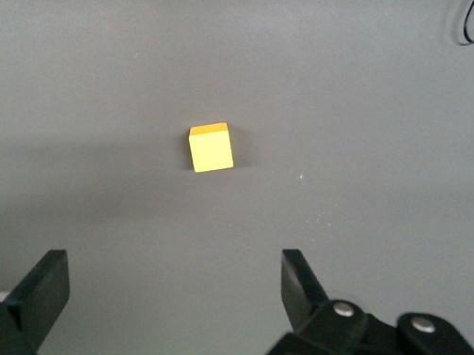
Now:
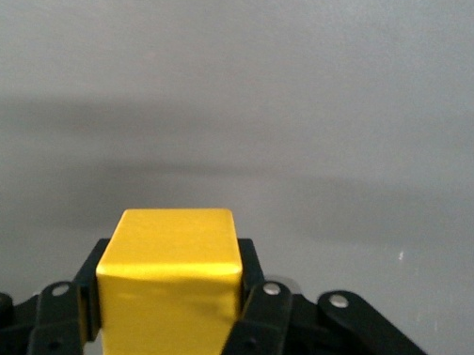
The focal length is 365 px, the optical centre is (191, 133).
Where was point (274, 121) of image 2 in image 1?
[211, 93]
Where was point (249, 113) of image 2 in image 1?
[195, 88]
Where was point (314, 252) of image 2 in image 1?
[244, 178]
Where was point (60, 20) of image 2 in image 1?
[77, 35]
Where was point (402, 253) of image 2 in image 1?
[299, 176]
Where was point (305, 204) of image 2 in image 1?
[234, 146]
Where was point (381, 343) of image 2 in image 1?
on the gripper
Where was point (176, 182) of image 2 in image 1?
[152, 135]
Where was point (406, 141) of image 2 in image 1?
[293, 102]
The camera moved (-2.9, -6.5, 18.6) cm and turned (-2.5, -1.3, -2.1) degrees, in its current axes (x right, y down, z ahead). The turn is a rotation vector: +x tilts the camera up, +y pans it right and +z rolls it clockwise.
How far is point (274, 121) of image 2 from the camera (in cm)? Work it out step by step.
In image 1: (211, 93)
Lens distortion: small
With the camera's turn undone = (211, 93) rotated by (2.5, 1.3, 2.1) degrees = (221, 78)
Disparity in x = 221 - 274 = -53 px
Pixels from centre = 221 - 191 = 30 px
Depth = (focal length · move right - pixels from centre · move ahead) / disparity = (365 · (-2.9) - 30 · 18.6) / (-53) = (-1058.5 - 558) / (-53) = -1616.5 / (-53) = 30.5 cm
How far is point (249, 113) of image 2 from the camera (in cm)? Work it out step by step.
In image 1: (195, 88)
Lens distortion: small
With the camera's turn undone = (195, 88) rotated by (2.5, 1.3, 2.1) degrees = (205, 72)
Disparity in x = 205 - 249 = -44 px
Pixels from centre = 205 - 191 = 14 px
Depth = (focal length · move right - pixels from centre · move ahead) / disparity = (365 · (-2.9) - 14 · 18.6) / (-44) = (-1058.5 - 260.4) / (-44) = -1318.9 / (-44) = 30.0 cm
